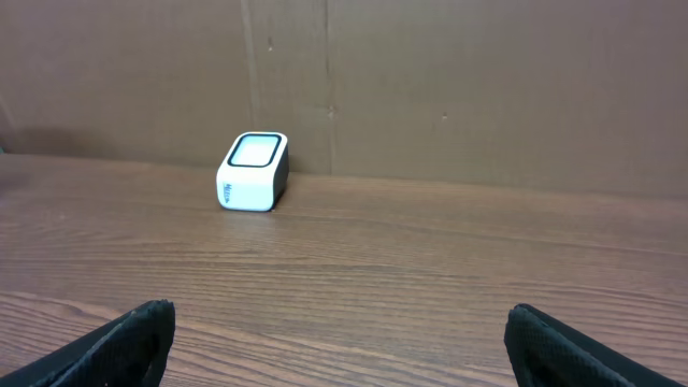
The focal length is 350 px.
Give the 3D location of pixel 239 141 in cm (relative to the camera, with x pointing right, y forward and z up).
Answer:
(-16.7, 57.2, 8.2)

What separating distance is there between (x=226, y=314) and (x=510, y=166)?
0.486 meters

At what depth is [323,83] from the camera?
591mm

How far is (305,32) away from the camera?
0.563m

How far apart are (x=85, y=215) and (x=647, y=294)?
0.730m

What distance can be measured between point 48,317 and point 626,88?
2.502 ft

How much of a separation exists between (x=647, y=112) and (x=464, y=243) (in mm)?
343

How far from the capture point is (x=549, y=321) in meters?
0.078

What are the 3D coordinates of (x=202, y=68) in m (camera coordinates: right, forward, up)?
(-0.251, 0.630, 0.224)

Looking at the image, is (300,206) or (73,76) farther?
(73,76)

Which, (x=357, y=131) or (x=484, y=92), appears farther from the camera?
(x=357, y=131)

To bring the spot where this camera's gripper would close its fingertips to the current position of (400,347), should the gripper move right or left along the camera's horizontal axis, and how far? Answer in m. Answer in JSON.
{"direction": "right", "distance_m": 0.052}

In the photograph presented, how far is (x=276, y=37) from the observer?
22.67 inches

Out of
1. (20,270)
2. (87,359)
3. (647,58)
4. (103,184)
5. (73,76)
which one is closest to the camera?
(87,359)

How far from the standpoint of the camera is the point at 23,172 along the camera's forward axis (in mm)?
701

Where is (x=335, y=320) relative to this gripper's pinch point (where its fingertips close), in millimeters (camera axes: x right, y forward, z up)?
(-4, 235, -88)

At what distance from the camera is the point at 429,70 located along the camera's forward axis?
0.543 meters

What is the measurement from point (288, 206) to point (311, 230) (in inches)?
3.20

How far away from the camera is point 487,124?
55.6 cm

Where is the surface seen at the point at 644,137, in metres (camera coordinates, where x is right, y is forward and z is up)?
(0.452, 0.513, 0.081)

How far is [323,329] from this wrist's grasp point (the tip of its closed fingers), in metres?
0.245

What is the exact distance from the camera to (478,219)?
49.5 cm

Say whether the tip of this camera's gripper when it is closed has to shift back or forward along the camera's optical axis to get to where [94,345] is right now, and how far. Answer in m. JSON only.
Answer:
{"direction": "back", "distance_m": 0.027}

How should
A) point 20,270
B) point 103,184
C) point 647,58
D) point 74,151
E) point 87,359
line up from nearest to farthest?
1. point 87,359
2. point 20,270
3. point 647,58
4. point 103,184
5. point 74,151

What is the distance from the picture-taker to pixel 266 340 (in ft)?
1.023

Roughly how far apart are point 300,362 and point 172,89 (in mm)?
581

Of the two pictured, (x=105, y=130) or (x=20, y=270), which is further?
(x=105, y=130)
